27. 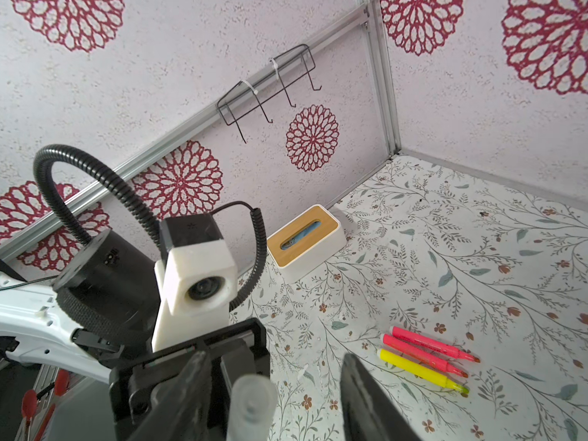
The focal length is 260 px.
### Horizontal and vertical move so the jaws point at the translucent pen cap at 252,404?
left by 0.007 m, down by 0.001 m

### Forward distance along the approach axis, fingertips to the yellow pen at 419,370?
0.188 m

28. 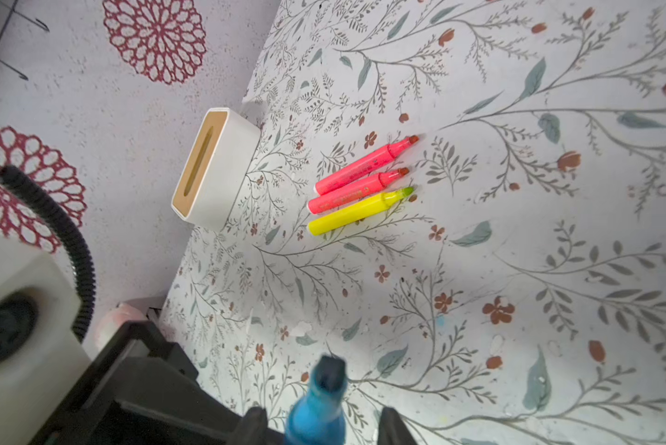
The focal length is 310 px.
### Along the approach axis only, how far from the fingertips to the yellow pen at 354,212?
0.211 m

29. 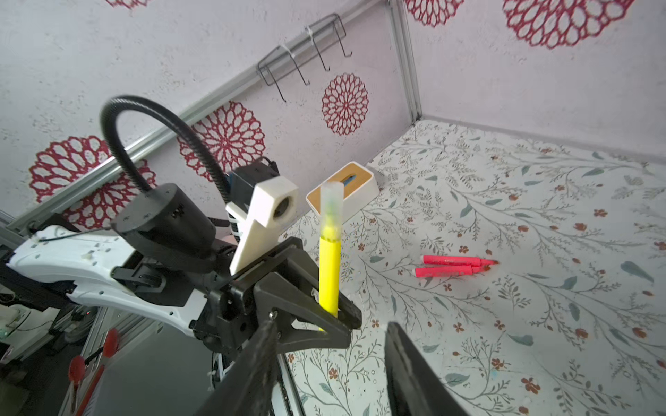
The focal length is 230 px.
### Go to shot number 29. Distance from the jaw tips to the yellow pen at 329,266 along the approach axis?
0.062 m

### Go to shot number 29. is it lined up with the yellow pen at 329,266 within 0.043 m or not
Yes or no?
yes

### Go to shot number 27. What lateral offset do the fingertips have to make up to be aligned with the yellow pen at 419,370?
right by 0.221 m

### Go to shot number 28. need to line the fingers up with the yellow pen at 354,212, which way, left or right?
right

